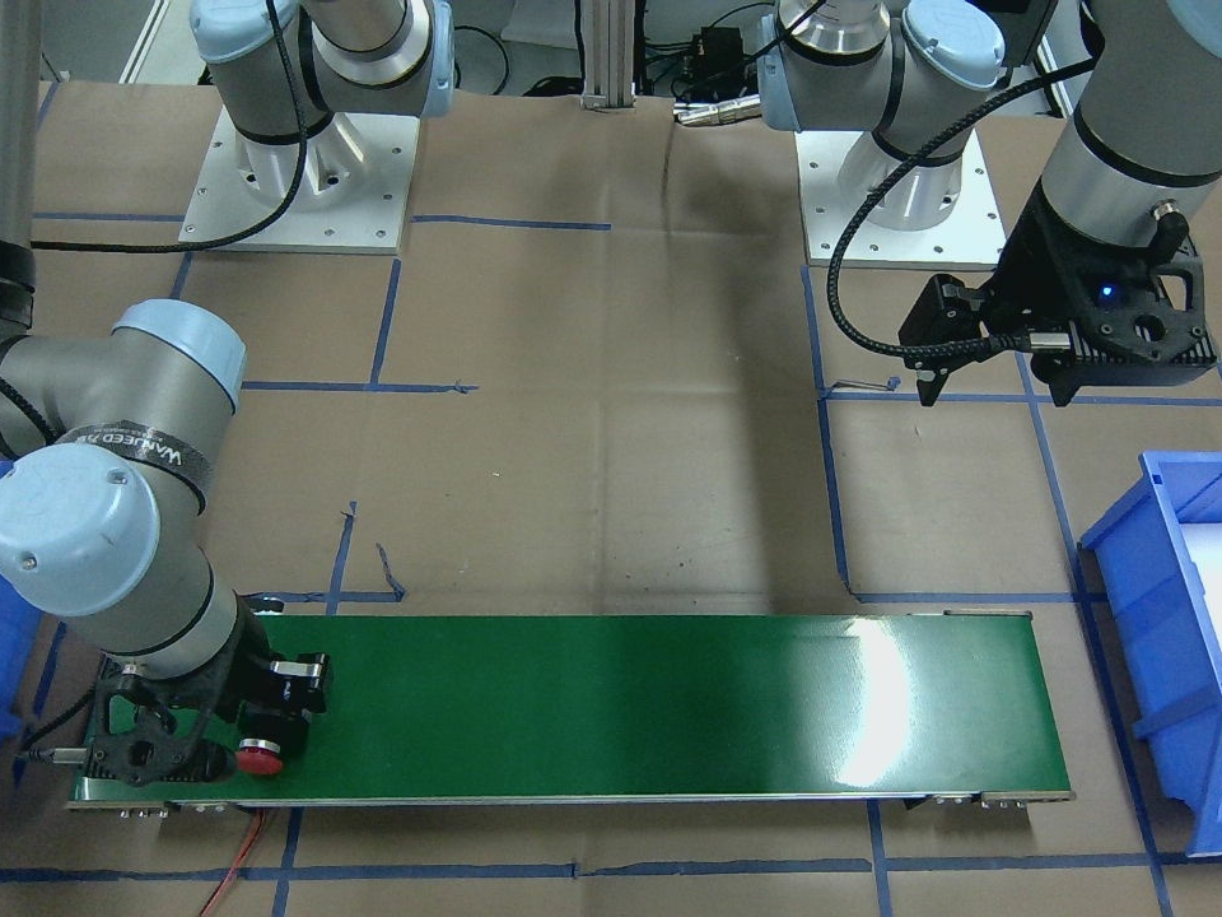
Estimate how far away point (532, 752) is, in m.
0.71
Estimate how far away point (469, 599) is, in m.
0.85
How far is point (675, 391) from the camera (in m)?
0.98
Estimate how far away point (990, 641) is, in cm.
77.8
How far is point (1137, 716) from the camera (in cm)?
81.8
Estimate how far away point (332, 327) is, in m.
0.99
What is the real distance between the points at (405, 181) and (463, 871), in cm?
79.6
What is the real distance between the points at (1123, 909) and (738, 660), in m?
0.38
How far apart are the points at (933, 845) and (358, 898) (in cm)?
48.0
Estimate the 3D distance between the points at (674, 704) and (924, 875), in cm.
25.6
